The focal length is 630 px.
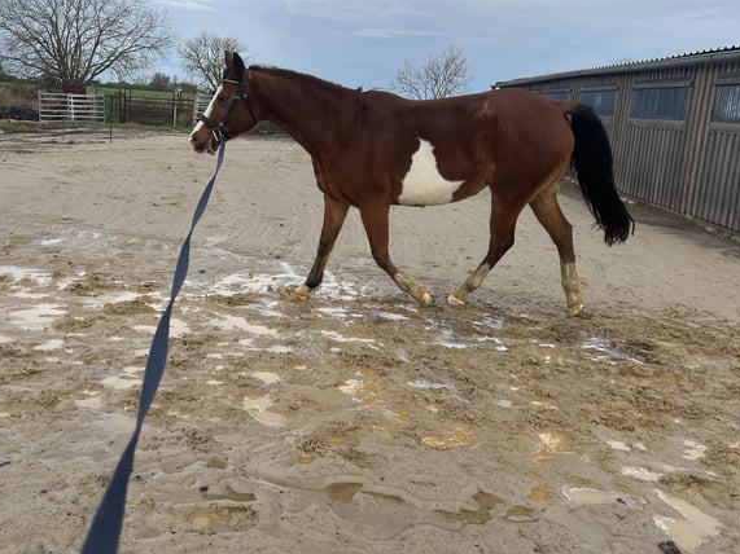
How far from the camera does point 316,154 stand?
4979 mm

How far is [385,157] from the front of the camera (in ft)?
16.0

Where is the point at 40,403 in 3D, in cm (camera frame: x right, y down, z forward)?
(-159, 61, 297)

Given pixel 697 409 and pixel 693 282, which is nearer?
pixel 697 409

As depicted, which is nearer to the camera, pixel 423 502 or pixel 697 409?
pixel 423 502

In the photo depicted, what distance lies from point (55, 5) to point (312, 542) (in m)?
38.0

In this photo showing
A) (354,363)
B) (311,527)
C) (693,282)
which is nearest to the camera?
(311,527)

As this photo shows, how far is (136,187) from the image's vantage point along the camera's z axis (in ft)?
33.0

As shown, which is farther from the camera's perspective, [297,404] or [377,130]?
[377,130]

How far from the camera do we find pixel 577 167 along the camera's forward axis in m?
5.40

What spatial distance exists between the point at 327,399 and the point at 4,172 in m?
9.79

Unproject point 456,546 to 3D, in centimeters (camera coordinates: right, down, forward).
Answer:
(29, 93, 223)

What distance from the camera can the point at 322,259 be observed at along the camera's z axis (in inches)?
206

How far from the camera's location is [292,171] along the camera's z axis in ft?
45.2

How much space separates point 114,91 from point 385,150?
111 ft

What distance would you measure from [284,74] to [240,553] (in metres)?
3.88

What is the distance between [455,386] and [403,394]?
36 cm

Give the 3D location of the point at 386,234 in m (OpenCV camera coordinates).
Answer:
(0.13, -0.34, 5.07)

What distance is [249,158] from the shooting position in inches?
650

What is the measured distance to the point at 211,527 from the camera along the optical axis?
7.22 feet

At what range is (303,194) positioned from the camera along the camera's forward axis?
35.0ft

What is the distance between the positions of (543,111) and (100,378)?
3.75 metres

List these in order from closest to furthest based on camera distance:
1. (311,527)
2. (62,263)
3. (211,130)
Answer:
(311,527) → (211,130) → (62,263)
